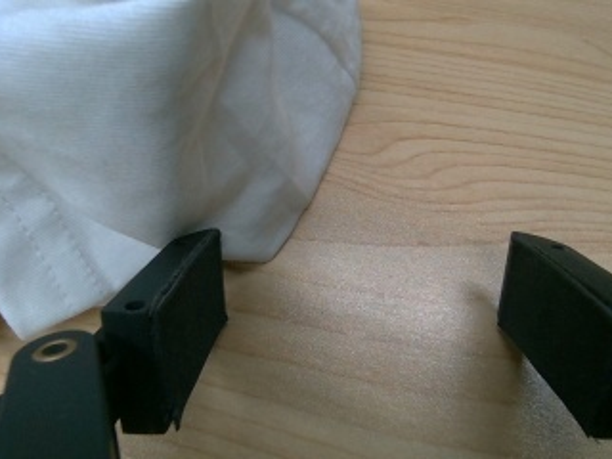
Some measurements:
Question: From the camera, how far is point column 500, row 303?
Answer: 4.0 inches.

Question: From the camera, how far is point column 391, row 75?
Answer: 5.8 inches.

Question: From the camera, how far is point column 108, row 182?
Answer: 3.0 inches.

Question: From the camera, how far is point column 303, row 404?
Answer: 3.7 inches.

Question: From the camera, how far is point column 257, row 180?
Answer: 3.8 inches.

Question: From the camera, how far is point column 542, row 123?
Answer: 5.3 inches.

